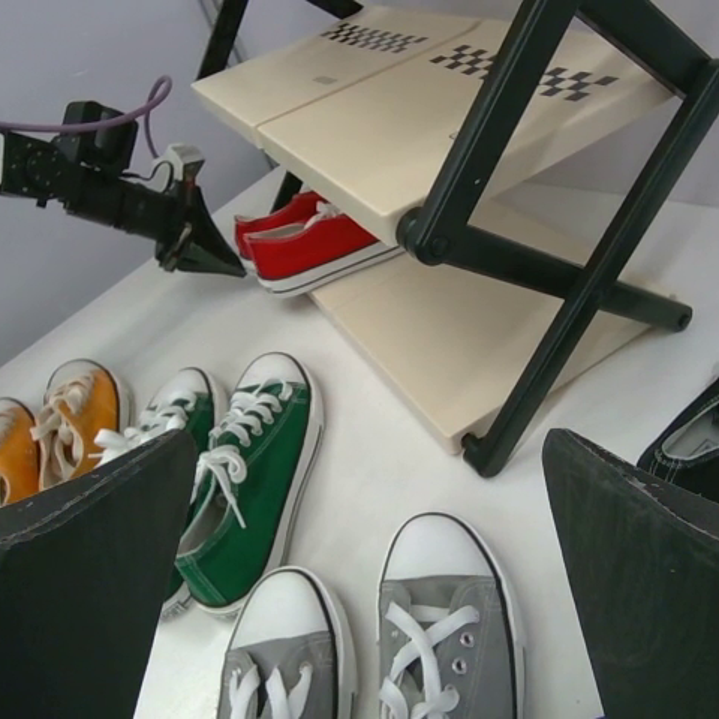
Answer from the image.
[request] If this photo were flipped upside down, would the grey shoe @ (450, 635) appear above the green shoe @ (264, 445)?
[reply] yes
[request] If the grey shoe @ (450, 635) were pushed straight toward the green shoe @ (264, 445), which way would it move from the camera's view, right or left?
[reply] left
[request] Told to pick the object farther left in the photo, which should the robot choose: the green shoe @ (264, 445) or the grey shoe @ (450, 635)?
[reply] the green shoe
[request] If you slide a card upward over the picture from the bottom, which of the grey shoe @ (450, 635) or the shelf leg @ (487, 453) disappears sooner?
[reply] the grey shoe
